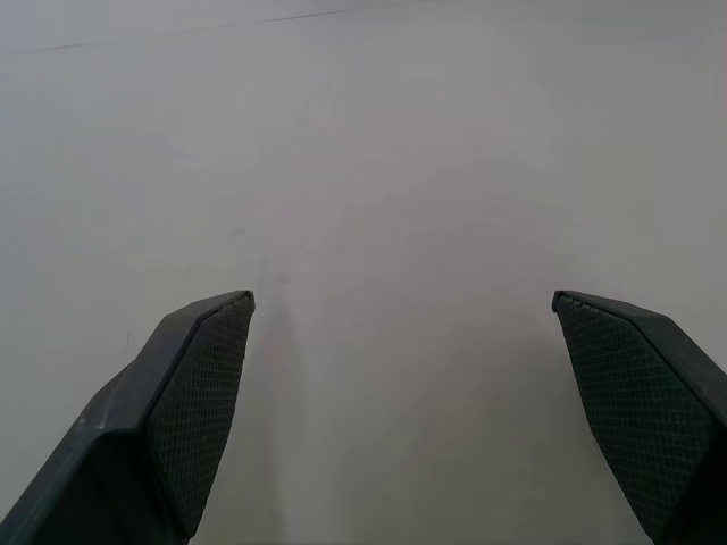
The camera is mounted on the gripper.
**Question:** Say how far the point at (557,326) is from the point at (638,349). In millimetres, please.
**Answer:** Straight line: 29 mm.

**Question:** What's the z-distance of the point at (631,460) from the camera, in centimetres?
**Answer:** I'd say 7.0 cm.

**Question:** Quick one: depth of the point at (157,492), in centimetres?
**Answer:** It's 6.0 cm away.

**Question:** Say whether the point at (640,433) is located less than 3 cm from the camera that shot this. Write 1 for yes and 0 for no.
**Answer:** 0

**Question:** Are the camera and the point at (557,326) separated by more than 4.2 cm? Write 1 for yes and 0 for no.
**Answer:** 1

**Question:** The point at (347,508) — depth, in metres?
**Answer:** It's about 0.086 m away.

